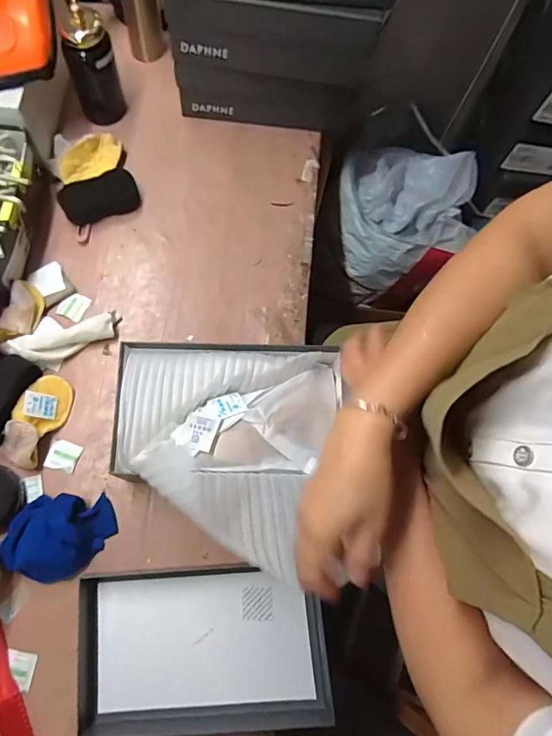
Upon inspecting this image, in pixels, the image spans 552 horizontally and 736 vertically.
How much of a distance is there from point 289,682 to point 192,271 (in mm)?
607

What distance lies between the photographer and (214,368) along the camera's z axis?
54.5cm

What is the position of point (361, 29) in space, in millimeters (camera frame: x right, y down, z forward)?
(101, -446, 645)

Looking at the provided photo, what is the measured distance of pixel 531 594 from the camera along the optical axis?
0.23 m

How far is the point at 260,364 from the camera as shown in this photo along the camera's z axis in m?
0.56

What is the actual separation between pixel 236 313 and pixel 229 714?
556 millimetres

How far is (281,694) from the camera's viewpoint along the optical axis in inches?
19.27

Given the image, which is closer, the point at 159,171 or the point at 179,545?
the point at 179,545

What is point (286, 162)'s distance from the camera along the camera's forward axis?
78.4cm

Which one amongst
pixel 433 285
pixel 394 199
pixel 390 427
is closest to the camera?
pixel 390 427

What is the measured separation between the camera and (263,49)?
0.67 metres

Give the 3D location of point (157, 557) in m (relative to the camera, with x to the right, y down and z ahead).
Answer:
(-0.167, 0.263, 0.530)

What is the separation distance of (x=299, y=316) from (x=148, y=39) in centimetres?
58.4

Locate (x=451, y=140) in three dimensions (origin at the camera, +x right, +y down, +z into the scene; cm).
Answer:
(34.5, -46.3, 100.6)

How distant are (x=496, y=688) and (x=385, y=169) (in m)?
0.87

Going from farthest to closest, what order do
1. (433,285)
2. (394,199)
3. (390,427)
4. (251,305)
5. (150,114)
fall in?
(394,199)
(150,114)
(251,305)
(433,285)
(390,427)

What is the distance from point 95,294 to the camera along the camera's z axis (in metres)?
0.65

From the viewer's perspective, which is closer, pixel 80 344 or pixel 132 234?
pixel 80 344

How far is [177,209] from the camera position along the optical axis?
2.369 ft

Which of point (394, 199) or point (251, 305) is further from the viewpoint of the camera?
point (394, 199)

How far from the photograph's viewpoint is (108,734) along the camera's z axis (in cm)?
42.3

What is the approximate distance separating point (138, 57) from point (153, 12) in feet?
0.26

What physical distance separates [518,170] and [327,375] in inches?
21.77
